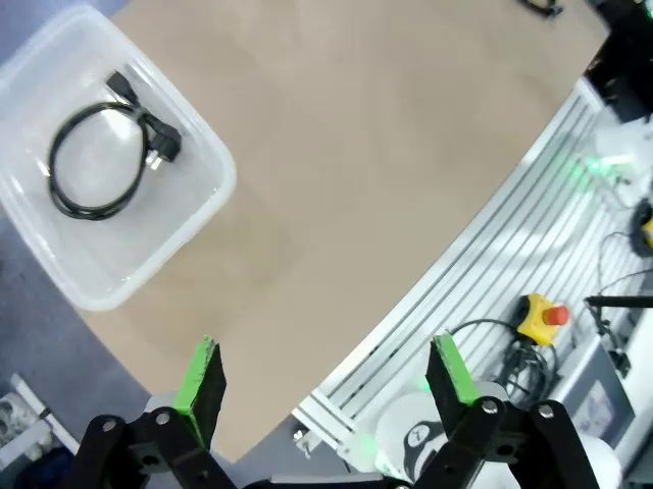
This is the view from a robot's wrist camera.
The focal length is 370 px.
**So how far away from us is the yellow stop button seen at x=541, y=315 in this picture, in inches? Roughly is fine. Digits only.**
24

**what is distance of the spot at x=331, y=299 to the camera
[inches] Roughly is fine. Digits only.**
18

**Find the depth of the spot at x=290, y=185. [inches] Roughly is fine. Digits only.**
18

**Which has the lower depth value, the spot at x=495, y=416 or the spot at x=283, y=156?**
spot at x=495, y=416

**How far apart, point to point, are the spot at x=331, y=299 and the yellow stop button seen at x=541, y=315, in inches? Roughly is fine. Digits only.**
17

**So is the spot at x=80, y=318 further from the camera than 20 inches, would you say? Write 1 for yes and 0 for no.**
1

